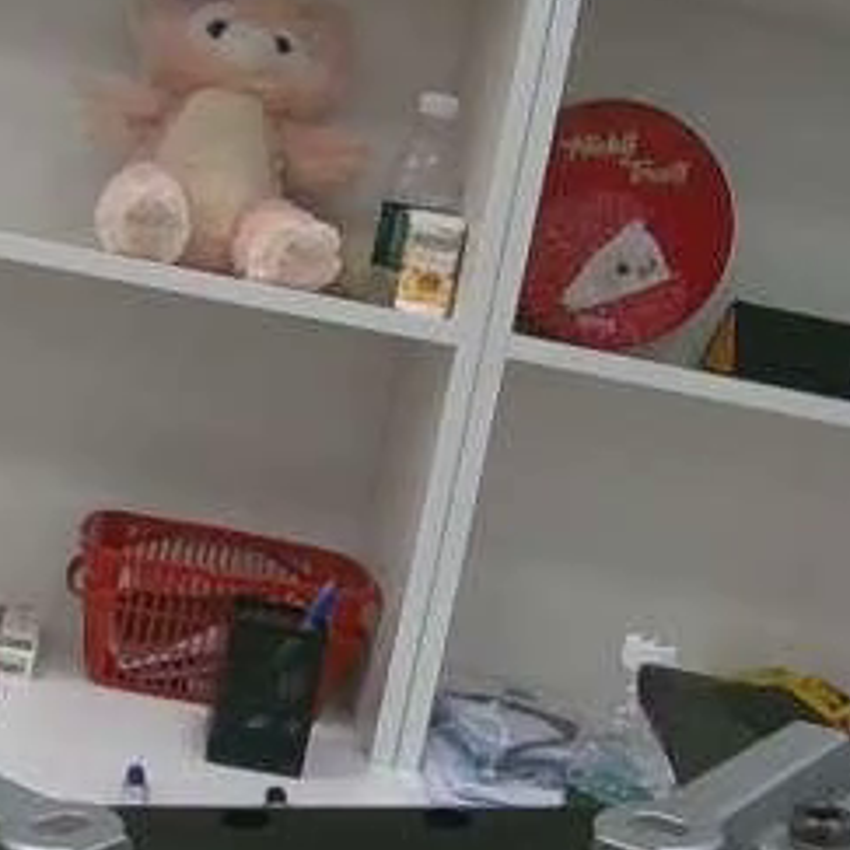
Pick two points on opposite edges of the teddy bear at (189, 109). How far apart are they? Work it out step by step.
Actual span ≈ 22.6 cm
Edges: (92, 91), (361, 142)
Span in the image = √((361 − 92)² + (142 − 91)²) = 274 px
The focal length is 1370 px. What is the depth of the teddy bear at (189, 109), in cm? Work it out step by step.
Distance = focal length × actual span / span in the image = 1370 × 22.6 / 274 = 113.0 cm
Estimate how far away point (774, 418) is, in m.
1.289
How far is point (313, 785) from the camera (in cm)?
97.6
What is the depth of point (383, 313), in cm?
102.3
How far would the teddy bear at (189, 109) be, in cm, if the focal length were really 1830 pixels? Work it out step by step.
Distance = focal length × actual span / span in the image = 1830 × 22.6 / 274 = 150.9 cm
